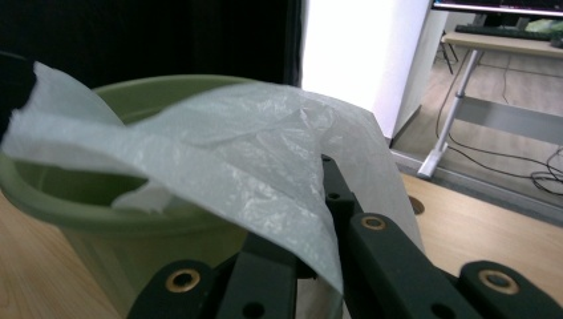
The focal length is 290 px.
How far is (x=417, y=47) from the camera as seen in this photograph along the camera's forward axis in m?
1.55

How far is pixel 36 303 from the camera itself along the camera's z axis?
291mm

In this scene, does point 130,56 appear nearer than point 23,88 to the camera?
No

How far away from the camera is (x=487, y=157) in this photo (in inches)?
70.95

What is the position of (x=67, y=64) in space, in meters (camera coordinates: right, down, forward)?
(-0.789, -0.350, 1.057)

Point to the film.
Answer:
(219, 145)

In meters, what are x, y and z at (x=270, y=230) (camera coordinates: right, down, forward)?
(-0.003, 0.018, 0.071)

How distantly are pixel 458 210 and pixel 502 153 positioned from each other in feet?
6.02

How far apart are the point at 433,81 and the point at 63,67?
323.7cm

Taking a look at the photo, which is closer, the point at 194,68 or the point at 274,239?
the point at 274,239

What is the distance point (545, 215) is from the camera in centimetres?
136.8

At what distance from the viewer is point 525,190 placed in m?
1.52

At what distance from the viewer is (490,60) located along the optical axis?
364.1cm

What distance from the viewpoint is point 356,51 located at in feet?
5.57

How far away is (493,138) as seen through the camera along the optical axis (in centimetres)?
202.7

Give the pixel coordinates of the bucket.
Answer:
(80, 205)

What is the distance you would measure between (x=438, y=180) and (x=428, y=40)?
816 mm

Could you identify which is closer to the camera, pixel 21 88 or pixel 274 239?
pixel 274 239

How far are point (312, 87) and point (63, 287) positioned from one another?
5.983 ft
